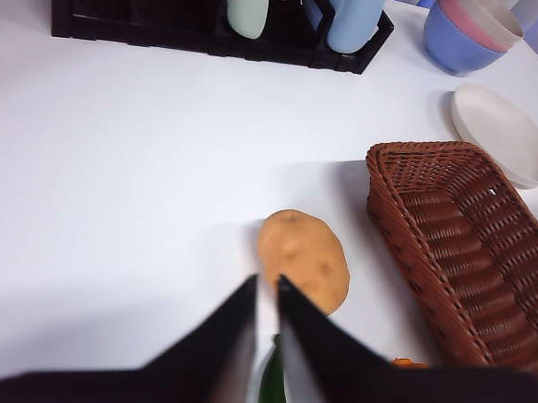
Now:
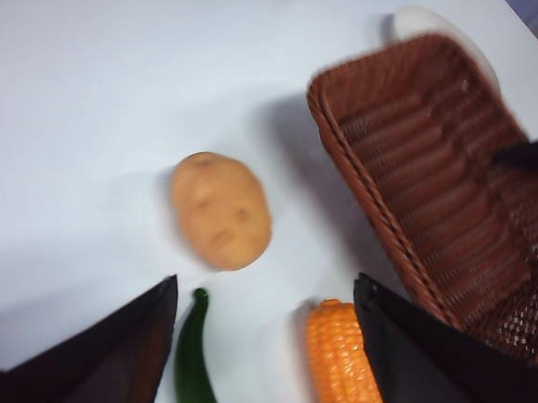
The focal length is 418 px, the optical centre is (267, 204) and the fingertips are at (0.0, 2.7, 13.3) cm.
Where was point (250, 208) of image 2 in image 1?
[332, 263]
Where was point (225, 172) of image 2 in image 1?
[311, 229]
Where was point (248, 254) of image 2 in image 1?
[330, 305]
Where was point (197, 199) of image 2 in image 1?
[286, 251]
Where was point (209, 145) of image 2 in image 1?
[291, 203]
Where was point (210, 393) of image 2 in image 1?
out of view
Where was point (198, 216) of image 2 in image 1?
[287, 266]
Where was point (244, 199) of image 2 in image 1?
[327, 254]
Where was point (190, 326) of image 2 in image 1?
[272, 368]
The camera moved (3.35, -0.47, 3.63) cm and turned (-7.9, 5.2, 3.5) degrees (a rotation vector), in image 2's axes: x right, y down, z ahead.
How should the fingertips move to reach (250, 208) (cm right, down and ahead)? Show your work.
Same point in image 1: (332, 263)
Lens distortion: small
Without the rotation = (332, 263) rotated by (7.9, -5.2, -3.5) degrees = (295, 202)
Shift in x = 295 − 250 = 45 px
Pixels from centre = 295 − 267 = 28 px
Depth = (focal length × move right − pixels from centre × move ahead) / shift = (418 × 3.35 − 28 × 3.63) / 45 = (1400.3 − 101.64) / 45 = 1298.66 / 45 = 28.9 cm
Right of the camera = (x − centre x) × depth / focal length = (250 − 267) × 28.9 / 418 = -1.2 cm
Down from the camera = (y − centre y) × depth / focal length = (208 − 204) × 28.9 / 418 = 0.3 cm
From the fingertips = (right, down, depth) − fingertips = (-1.2, 0.3, 28.9) − (0.0, 2.7, 13.3) = (-1.2, -2.4, 15.6) cm
Between the fingers? no
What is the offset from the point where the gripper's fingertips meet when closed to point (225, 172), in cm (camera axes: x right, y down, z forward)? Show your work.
Same point in image 1: (311, 229)
Lens distortion: small
Without the rotation = (311, 229) rotated by (7.9, -5.2, -3.5) degrees = (273, 170)
Shift in x = 273 − 225 = 48 px
Pixels from centre = 273 − 267 = 6 px
Depth = (focal length × move right − pixels from centre × move ahead) / shift = (418 × 3.35 − 6 × 3.63) / 48 = (1400.3 − 21.78) / 48 = 1378.52 / 48 = 28.7 cm
Right of the camera = (x − centre x) × depth / focal length = (225 − 267) × 28.7 / 418 = -2.9 cm
Down from the camera = (y − centre y) × depth / focal length = (172 − 204) × 28.7 / 418 = -2.2 cm
From the fingertips = (right, down, depth) − fingertips = (-2.9, -2.2, 28.7) − (0.0, 2.7, 13.3) = (-2.9, -4.9, 15.4) cm
Between the fingers? no
